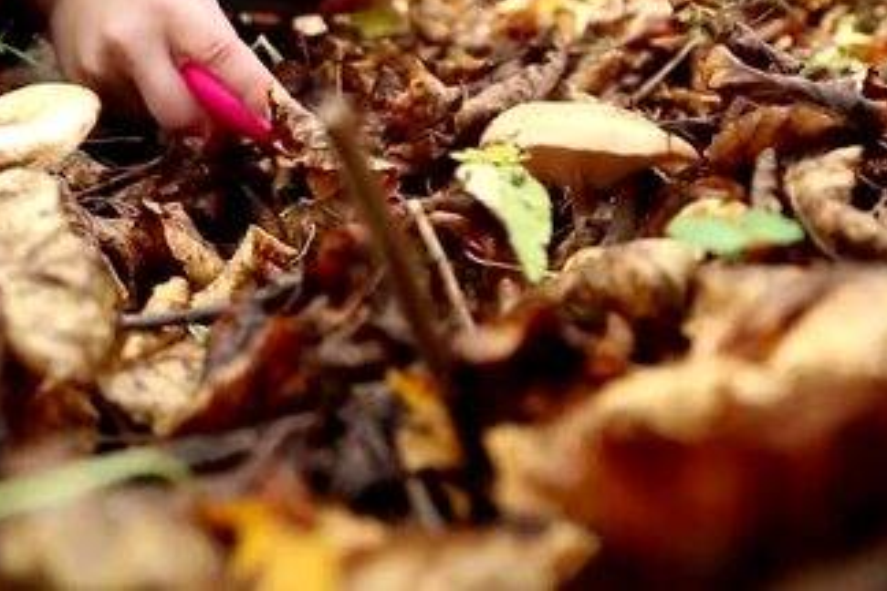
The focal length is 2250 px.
Along the camera's viewing axis, the green leaf located at (513,203) is 26.4 inches out.
Taking depth into account, the mushroom cap located at (587,143) and the twig located at (409,299) are 7.1 inches apart.
Of the mushroom cap located at (587,143) and the twig located at (409,299), the lower depth value goes to the twig.
The real-world distance between the green leaf located at (513,203) and the spot at pixel (20,359) is approximately 6.4 inches.
